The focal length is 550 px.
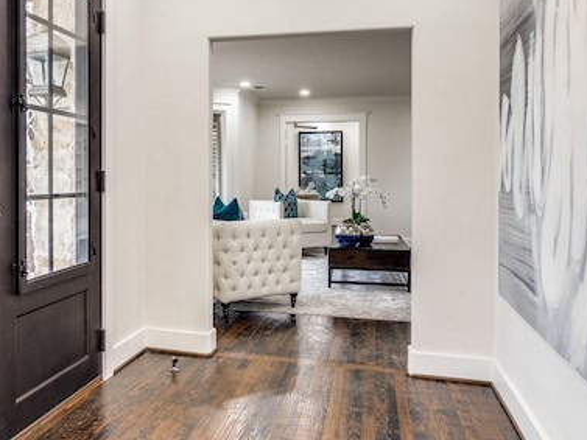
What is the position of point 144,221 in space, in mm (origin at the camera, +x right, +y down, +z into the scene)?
(-1015, 11, 3628)

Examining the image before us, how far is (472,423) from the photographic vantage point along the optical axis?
2.82m

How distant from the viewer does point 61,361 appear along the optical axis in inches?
106

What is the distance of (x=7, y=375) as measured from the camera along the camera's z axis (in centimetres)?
227

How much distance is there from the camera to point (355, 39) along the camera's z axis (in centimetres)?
528

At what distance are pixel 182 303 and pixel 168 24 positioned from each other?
188 cm

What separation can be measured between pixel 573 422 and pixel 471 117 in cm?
176

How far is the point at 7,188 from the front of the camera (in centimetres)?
221

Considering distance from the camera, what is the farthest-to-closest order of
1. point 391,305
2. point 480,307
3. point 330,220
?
point 330,220 > point 391,305 > point 480,307

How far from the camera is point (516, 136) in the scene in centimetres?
275

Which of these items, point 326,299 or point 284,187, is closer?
point 326,299

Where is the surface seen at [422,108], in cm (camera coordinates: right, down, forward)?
(75, -67, 333)

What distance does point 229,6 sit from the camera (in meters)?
3.45

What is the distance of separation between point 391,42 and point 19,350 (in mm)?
4469

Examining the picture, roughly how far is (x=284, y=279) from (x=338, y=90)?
14.5 ft

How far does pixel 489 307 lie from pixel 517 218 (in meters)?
0.85

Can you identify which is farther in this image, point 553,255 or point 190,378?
point 190,378

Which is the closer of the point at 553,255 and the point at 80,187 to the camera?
the point at 553,255

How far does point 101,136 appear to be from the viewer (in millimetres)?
3023

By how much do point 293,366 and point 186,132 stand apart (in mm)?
1644

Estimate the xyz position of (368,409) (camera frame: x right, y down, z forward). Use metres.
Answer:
(0.36, 0.95, 2.90)

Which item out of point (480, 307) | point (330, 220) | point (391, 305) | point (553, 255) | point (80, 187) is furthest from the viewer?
point (330, 220)

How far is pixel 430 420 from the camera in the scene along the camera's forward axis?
9.28 ft
